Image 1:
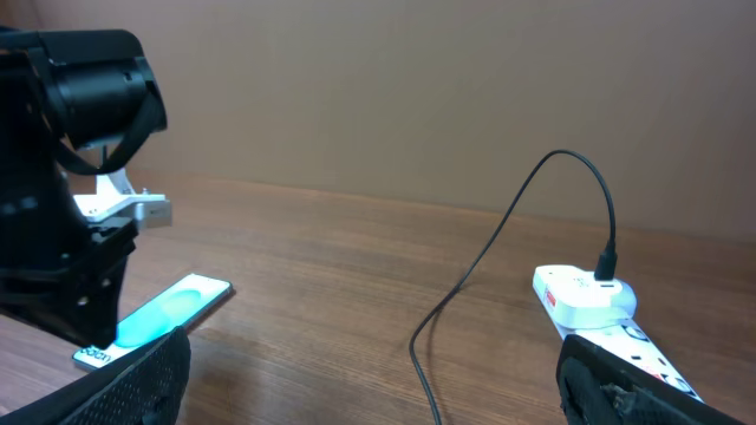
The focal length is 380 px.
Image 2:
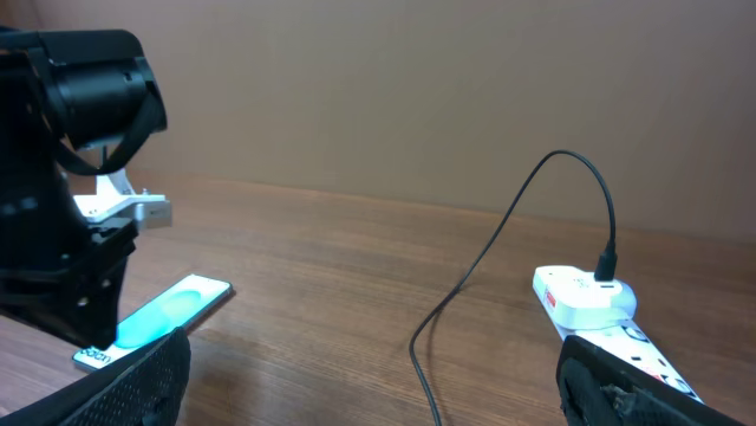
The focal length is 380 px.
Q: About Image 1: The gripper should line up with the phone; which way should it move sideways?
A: left
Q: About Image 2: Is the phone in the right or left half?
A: left
